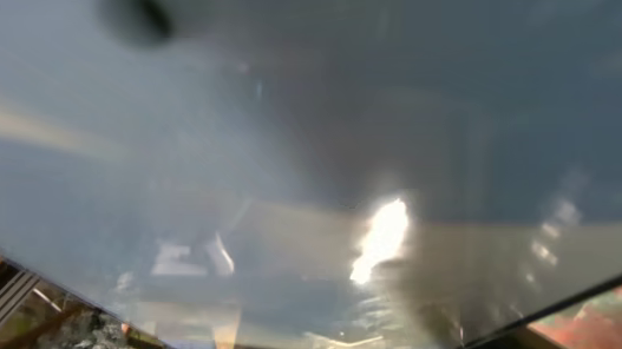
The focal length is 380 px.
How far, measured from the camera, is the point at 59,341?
0.221 ft

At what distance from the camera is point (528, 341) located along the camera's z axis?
7.1 cm

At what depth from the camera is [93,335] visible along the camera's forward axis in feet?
0.260

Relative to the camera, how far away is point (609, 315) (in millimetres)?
1233

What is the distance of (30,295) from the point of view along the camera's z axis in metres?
0.364

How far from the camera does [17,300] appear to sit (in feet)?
1.153

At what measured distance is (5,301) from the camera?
0.335 metres

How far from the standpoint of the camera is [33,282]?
36.8cm

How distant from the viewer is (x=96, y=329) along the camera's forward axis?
0.263 feet
